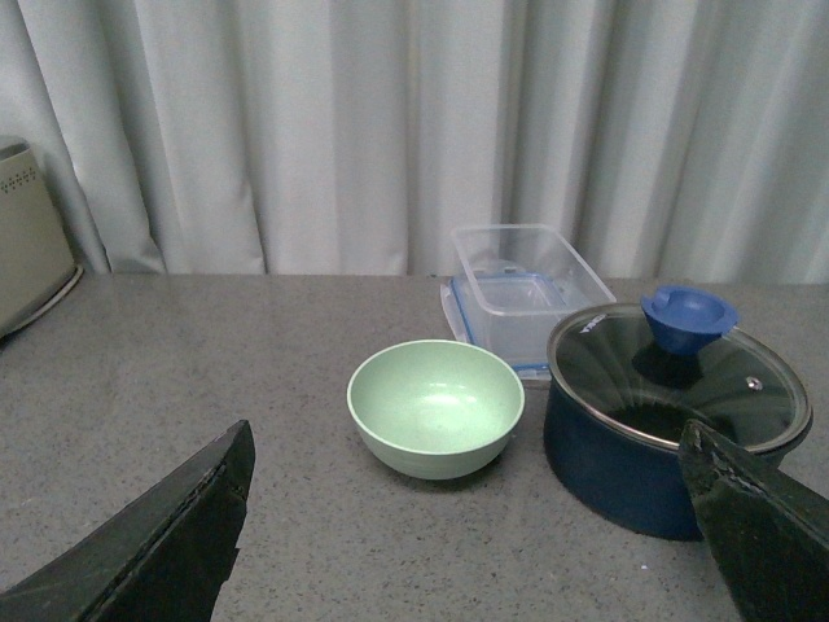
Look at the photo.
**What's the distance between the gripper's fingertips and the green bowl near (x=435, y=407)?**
0.359 m.

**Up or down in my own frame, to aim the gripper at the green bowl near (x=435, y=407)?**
Down.

